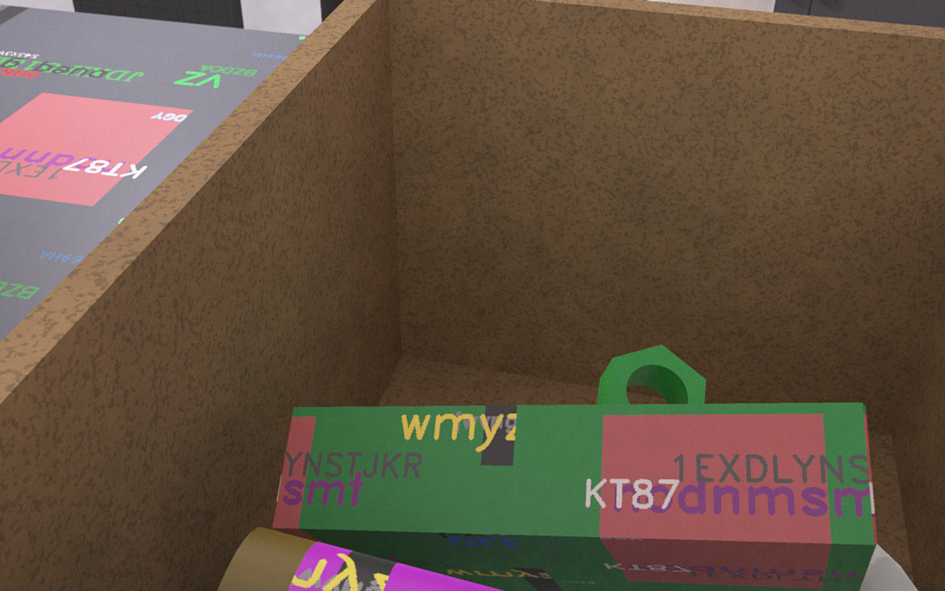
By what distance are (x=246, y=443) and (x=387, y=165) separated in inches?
7.06

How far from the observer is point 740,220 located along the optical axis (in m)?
0.484

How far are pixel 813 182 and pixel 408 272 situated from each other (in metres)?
0.215

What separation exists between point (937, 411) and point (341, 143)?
0.970ft

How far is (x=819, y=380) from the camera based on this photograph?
0.526m

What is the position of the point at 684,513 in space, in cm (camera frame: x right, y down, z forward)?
(5.6, 5.8, 26.6)

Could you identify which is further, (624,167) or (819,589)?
(624,167)

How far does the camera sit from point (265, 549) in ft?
0.768

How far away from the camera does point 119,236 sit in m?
0.282

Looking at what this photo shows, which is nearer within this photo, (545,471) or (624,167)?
(545,471)

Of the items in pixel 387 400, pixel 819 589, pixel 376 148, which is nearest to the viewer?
pixel 819 589

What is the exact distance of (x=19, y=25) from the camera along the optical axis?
1.008 m

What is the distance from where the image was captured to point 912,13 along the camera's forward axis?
1799mm

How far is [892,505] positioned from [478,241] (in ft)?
0.806

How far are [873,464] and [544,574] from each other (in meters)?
0.267

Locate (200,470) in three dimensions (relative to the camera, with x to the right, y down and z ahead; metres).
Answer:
(-0.091, 0.059, 0.335)

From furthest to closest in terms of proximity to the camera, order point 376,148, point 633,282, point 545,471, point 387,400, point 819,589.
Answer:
point 387,400 > point 633,282 > point 376,148 > point 819,589 > point 545,471

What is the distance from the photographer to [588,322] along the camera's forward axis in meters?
0.539

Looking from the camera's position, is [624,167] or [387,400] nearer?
[624,167]

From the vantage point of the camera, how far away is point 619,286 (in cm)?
52.1

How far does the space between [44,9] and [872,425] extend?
0.912 metres

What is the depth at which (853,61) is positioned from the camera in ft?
1.405

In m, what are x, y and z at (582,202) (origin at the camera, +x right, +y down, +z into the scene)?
(0.055, -0.046, 0.498)
